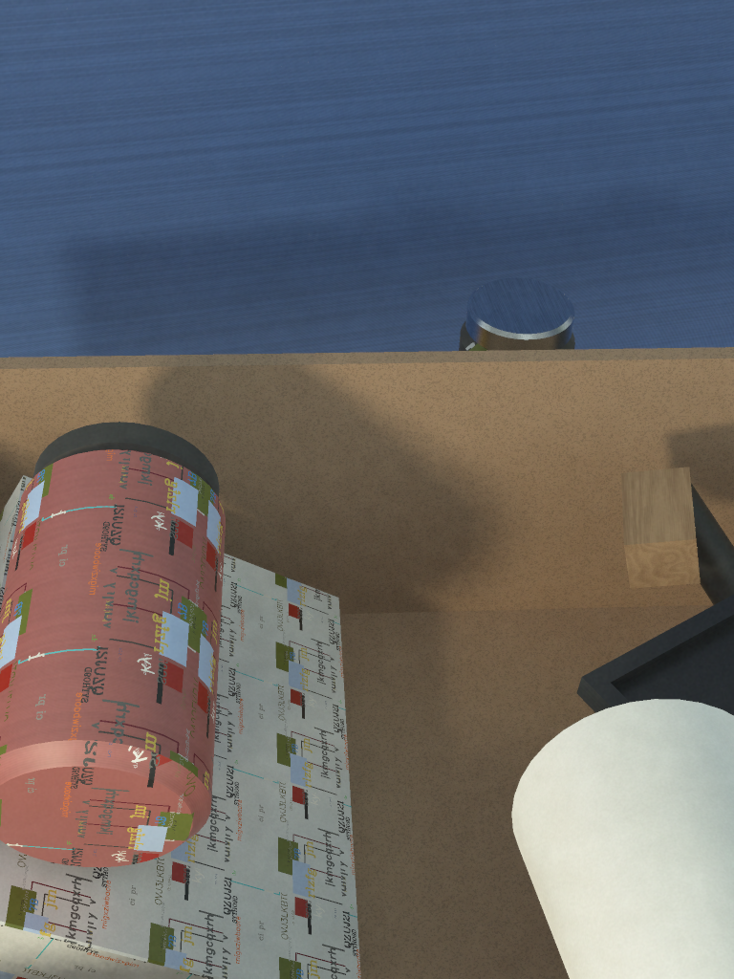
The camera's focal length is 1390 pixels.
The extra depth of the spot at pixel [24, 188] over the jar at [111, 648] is 334 mm.
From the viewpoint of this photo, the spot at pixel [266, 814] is 571 mm away.
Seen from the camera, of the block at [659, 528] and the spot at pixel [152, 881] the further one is the block at [659, 528].
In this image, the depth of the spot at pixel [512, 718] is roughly 702 mm.
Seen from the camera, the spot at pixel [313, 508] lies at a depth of 701 mm.
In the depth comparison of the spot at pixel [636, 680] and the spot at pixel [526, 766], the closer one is the spot at pixel [636, 680].
